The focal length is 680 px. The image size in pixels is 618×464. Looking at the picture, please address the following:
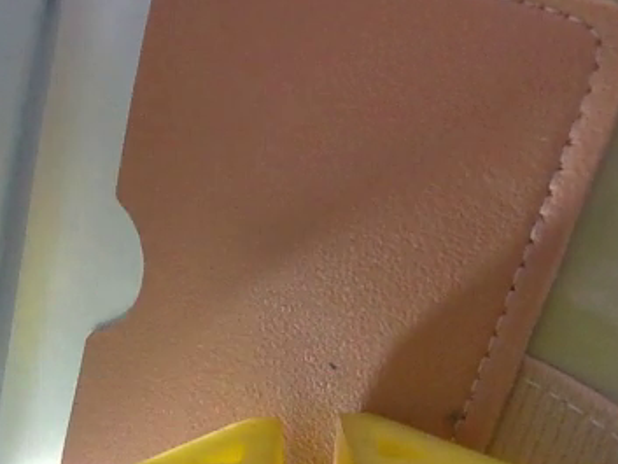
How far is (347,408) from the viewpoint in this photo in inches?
3.65

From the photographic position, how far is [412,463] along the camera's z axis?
7.8 cm

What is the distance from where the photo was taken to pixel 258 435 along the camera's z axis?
8.5cm

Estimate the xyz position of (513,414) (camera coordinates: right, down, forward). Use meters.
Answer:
(0.025, 0.022, 0.085)

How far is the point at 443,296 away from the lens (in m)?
0.09

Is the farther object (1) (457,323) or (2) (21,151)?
(2) (21,151)

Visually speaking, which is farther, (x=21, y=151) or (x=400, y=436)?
(x=21, y=151)

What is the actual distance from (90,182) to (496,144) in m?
0.06

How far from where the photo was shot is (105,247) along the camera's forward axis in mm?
106

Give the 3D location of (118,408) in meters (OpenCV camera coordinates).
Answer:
(-0.030, 0.028, 0.110)

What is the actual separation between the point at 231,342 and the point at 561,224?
4.7cm

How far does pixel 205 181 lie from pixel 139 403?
3.8 centimetres

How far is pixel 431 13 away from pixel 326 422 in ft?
0.18

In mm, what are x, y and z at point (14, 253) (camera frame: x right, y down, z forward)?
(-49, 3, 113)

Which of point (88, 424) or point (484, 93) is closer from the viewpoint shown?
point (484, 93)

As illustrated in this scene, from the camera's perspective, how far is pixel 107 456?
113 millimetres

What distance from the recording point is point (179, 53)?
9.3 cm

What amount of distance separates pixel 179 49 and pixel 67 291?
44 millimetres

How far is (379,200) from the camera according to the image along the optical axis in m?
0.09

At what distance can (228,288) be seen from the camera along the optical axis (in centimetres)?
9.7

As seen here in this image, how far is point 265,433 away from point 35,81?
0.06 m
